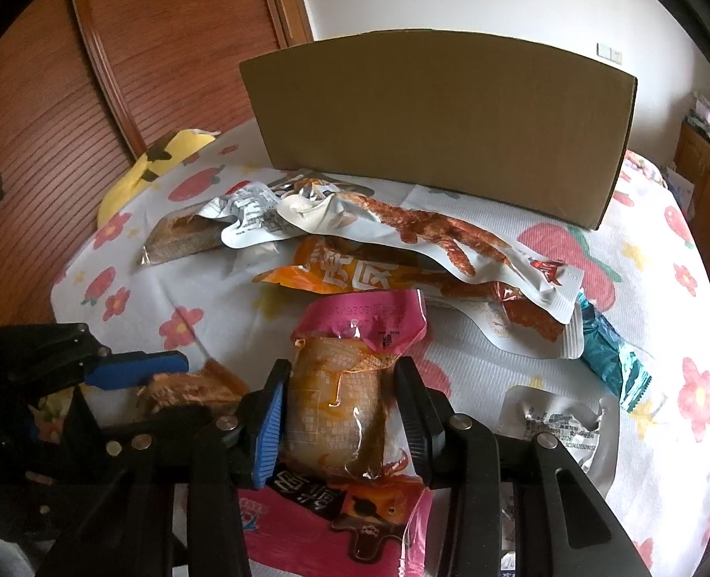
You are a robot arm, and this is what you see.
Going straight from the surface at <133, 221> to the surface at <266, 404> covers three hundred forty-one millimetres.
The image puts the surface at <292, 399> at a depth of ninety-four millimetres.
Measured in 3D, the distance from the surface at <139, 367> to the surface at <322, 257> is one hundred fourteen millimetres.
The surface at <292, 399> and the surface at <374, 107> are one hundred ninety-five millimetres apart.
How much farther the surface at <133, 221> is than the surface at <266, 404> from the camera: two hundred two millimetres.
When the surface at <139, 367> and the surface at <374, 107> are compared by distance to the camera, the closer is the surface at <139, 367>.
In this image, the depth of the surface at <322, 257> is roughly one hundred fifty-six millimetres.
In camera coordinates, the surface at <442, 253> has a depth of one hundred seventeen millimetres.
